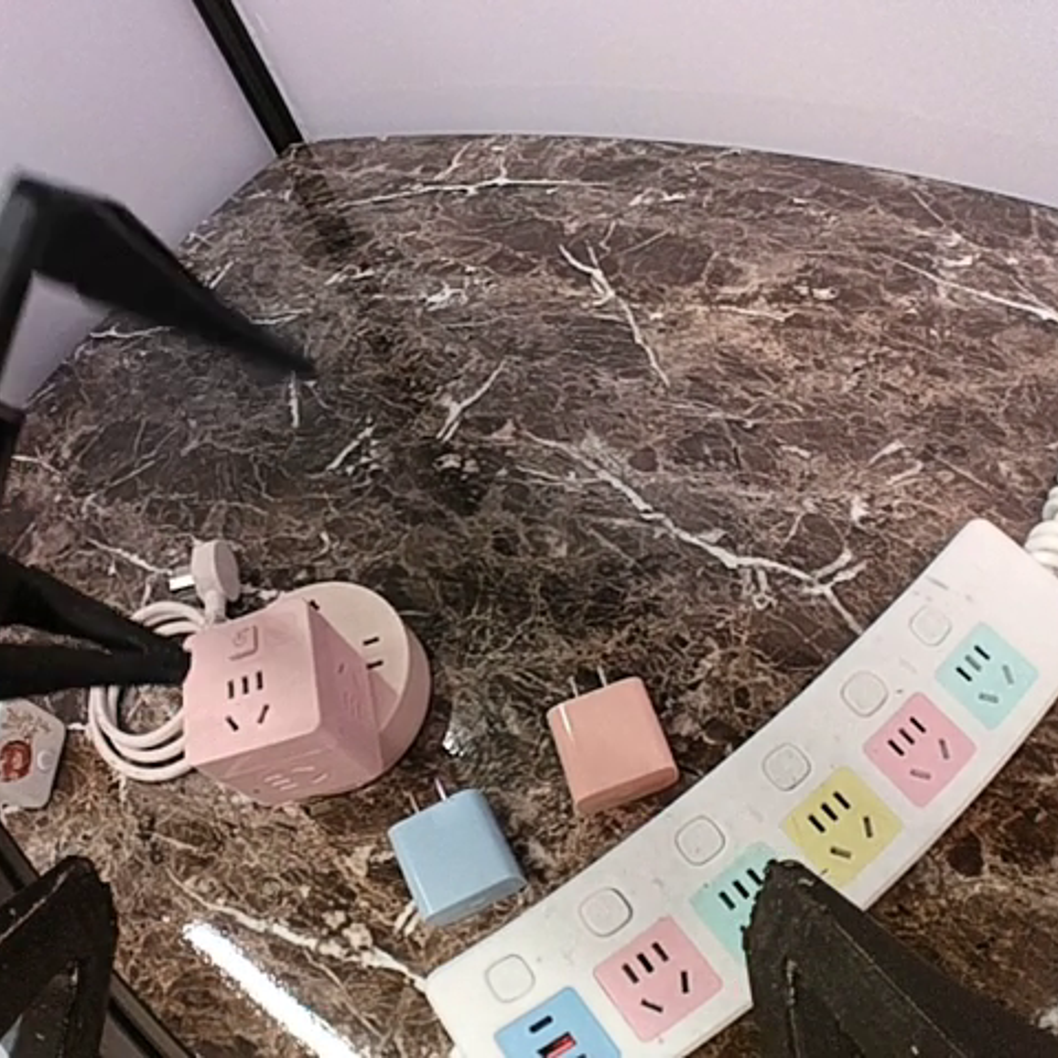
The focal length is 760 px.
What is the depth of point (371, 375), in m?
0.502
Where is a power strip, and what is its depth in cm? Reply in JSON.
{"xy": [624, 964], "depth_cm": 22.6}
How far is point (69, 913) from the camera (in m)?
0.081
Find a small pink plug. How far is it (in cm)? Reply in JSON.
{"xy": [616, 759], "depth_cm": 27.5}
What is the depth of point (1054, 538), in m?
0.247
